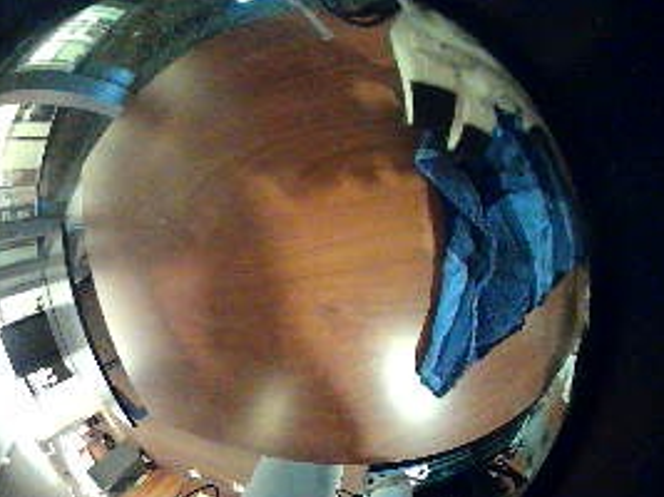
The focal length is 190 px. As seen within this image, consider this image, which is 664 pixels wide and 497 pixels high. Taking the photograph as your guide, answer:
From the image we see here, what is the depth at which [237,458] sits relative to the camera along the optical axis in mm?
852

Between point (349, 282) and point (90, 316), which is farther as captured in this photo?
point (90, 316)

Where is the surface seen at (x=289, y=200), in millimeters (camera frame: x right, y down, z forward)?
(-31, -39, 146)

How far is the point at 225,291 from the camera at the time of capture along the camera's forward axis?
0.489 ft

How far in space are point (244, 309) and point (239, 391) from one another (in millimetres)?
108

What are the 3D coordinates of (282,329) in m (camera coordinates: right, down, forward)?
(-0.040, 0.070, 0.149)

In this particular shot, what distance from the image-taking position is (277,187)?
0.146 meters

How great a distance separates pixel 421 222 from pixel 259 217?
0.126 meters

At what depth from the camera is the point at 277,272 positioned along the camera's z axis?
148 mm

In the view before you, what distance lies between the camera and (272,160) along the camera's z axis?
146mm

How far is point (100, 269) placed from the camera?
0.153 metres

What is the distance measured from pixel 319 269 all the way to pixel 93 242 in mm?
404

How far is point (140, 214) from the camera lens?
0.149 meters

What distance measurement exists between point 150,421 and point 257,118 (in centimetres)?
314.4

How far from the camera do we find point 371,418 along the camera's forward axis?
14.9cm

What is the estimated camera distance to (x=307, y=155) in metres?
0.145

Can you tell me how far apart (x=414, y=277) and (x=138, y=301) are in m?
0.324

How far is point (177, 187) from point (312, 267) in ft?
0.529

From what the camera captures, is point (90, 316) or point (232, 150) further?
point (90, 316)

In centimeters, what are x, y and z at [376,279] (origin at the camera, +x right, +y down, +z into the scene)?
(3.5, 2.2, 14.6)
